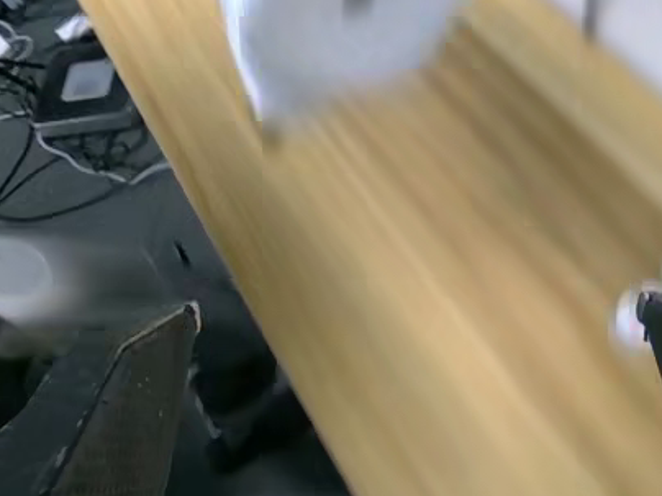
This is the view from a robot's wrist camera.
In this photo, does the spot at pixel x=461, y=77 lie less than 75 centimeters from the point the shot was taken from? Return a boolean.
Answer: True
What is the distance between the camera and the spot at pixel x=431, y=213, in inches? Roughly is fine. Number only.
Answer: 15
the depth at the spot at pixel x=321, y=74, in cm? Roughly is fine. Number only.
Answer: 14
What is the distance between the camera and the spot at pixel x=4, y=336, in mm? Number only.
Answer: 410
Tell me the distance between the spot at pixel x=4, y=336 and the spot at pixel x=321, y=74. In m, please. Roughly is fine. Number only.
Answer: 0.35
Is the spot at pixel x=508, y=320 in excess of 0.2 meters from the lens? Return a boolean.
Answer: True
